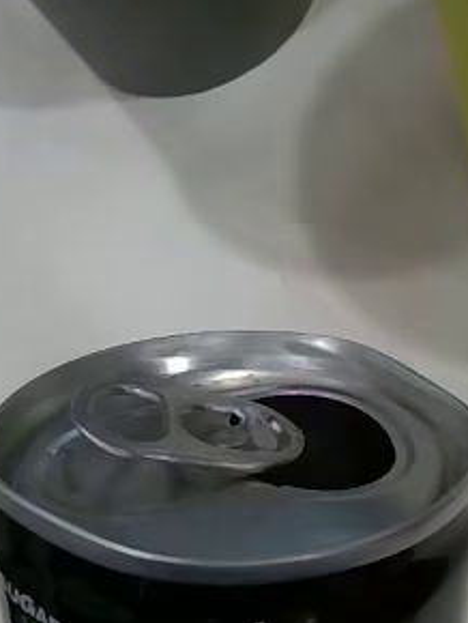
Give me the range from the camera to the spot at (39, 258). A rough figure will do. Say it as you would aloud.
forty-six centimetres
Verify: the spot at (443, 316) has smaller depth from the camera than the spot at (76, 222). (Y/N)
Y
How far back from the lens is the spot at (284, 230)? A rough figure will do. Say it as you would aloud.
forty-three centimetres
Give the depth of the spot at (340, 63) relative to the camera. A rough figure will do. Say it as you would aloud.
forty-six centimetres
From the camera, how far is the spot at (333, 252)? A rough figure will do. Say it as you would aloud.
forty-two centimetres
